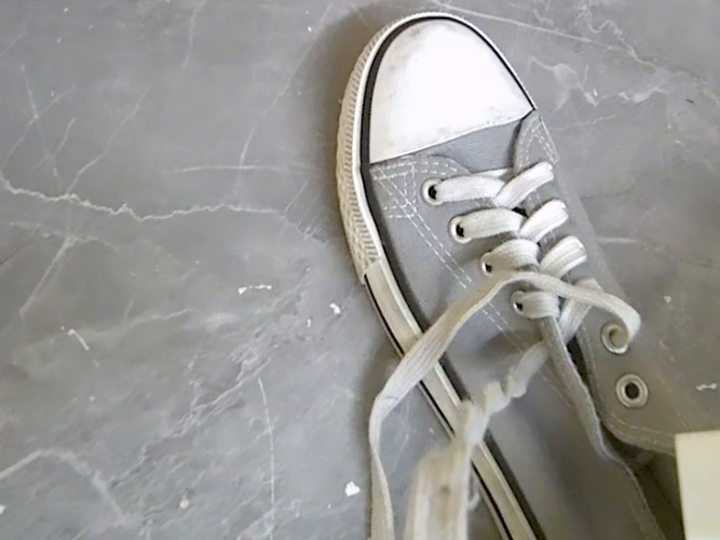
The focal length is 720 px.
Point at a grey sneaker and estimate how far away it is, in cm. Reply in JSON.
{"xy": [478, 262], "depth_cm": 25.6}
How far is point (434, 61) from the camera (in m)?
0.277
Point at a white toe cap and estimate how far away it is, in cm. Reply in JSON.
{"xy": [449, 91], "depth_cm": 27.3}
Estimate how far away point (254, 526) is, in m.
0.242
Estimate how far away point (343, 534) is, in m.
0.249
